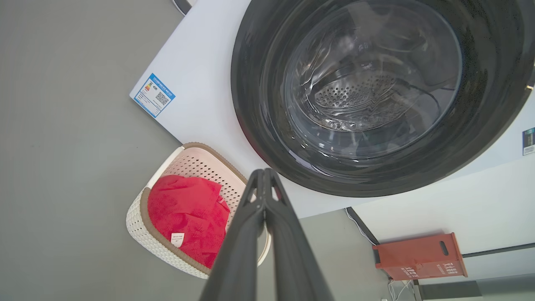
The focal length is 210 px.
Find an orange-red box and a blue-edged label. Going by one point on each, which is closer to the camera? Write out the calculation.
Orange-red box: pixel (420, 258), depth ≈ 169.0 cm
Blue-edged label: pixel (155, 96), depth ≈ 53.9 cm
Compare the depths: 53.9 < 169.0
Closer: blue-edged label
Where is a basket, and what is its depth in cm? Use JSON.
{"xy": [194, 161], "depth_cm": 55.0}
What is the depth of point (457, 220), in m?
1.528
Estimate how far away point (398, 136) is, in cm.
45.3
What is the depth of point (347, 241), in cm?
146.0
